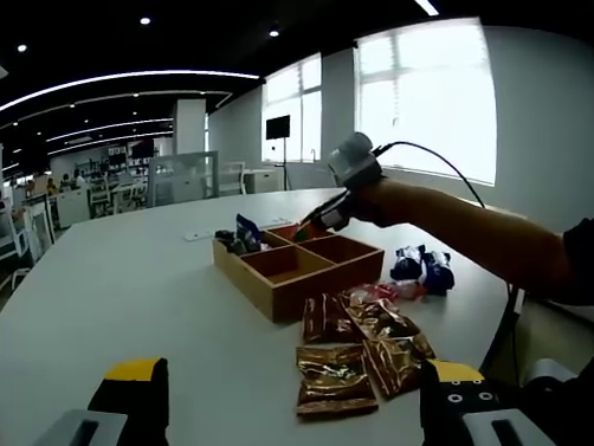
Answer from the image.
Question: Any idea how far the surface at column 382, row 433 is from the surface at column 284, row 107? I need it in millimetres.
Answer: The distance is about 4521 millimetres.

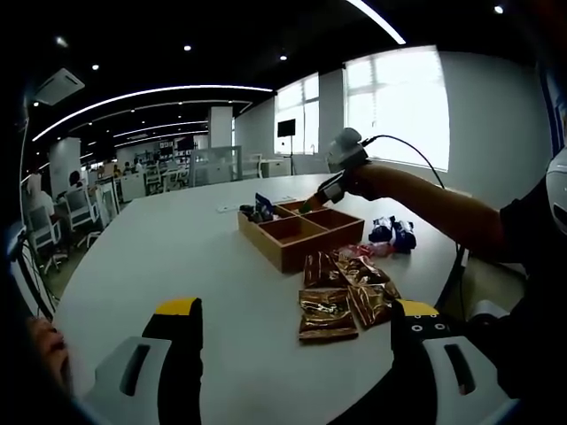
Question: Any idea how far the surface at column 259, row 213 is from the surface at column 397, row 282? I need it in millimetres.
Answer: The distance is about 285 millimetres.

